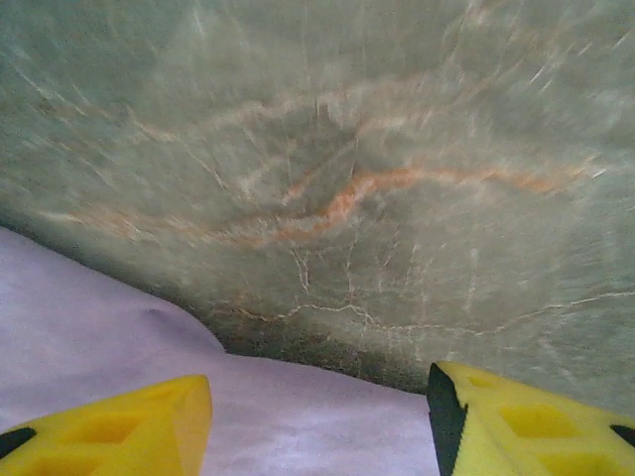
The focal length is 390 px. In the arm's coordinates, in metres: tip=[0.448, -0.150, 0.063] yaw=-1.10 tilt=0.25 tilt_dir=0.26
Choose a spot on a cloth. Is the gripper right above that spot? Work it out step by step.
Cloth: at (84, 339)
Where the gripper would land: (312, 314)
Gap right in the picture ≈ -0.079 m
Gap up in the picture ≈ -0.007 m
Picture right, in the arm's axes = (cos(yaw), sin(yaw)) = (cos(-1.10), sin(-1.10)) = (0.454, -0.891)
Picture up, in the arm's axes = (-sin(yaw), cos(yaw)) = (0.891, 0.454)
Move = gap right × picture right + gap up × picture up = -0.079 × (0.454, -0.891) + (-0.007) × (0.891, 0.454) = (-0.042, 0.067) m
New position = tip + move = (0.448, -0.150) + (-0.042, 0.067) = (0.406, -0.083) m
Distance to move = √((-0.042)² + 0.067²) = 0.079 m
Lined up (within 0.02 m)? 0.079 ≥ 0.02, so no
